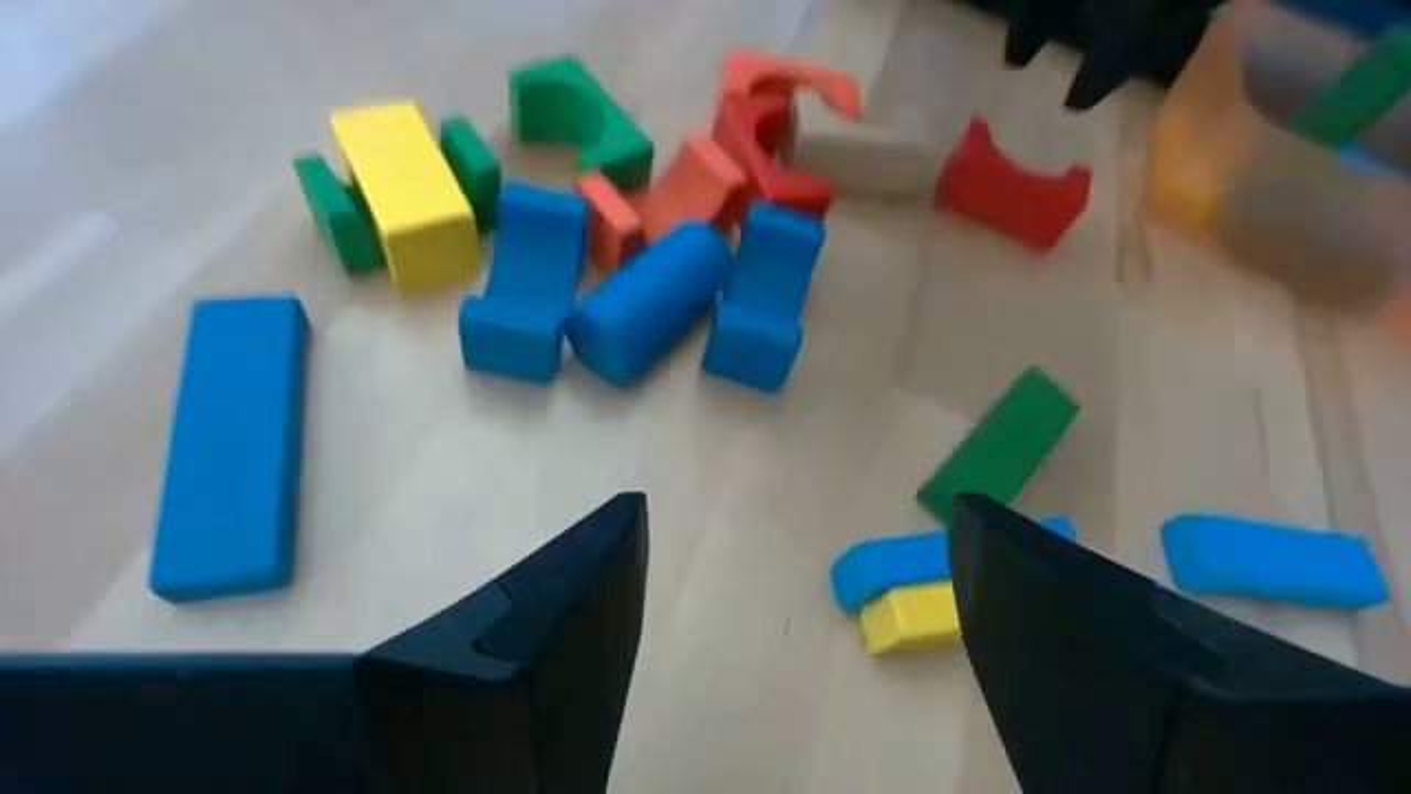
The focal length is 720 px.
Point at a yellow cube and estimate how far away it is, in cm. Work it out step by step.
Location: (909, 618)
Edges: (906, 588), (912, 650)
Size in the image = √((912 - 906)² + (650 - 588)²) = 62 px
True size ≈ 1.8 cm
Depth = focal length × true size / size in the image = 720 × 1.8 / 62 = 20.9 cm
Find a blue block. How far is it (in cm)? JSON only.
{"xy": [223, 548], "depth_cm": 18.1}
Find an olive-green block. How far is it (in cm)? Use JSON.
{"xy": [565, 111], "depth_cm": 28.7}
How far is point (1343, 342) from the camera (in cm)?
34.6
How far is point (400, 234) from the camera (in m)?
0.23
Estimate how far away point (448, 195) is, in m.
0.24
